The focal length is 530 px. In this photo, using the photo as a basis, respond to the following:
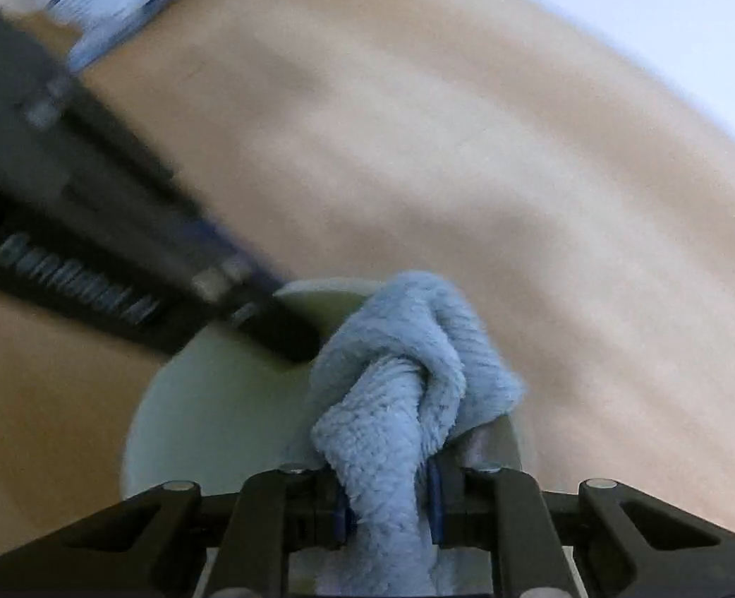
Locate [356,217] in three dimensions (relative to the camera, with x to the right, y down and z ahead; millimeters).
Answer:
(-5, -37, 239)

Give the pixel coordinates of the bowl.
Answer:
[214, 397]

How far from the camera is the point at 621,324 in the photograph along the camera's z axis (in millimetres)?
225

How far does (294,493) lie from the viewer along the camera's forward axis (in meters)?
0.098

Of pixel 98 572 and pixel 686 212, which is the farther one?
pixel 686 212

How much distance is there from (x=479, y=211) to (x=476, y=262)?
28mm

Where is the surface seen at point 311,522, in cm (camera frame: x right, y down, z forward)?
(-1.1, 4.2, 9.4)

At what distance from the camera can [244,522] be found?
0.076 meters

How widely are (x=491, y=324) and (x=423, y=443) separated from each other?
0.367 ft

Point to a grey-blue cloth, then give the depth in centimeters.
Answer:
(398, 375), 12.3 centimeters

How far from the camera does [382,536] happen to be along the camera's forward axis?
0.103 metres

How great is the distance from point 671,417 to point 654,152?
0.156 metres

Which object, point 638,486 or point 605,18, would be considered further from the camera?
point 605,18

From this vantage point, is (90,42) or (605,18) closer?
(90,42)

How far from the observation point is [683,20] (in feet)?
0.894

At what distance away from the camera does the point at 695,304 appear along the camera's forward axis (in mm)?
231

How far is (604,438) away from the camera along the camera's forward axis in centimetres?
20.4

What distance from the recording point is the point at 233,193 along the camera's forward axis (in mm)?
241

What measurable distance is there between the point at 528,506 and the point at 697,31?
0.348 metres
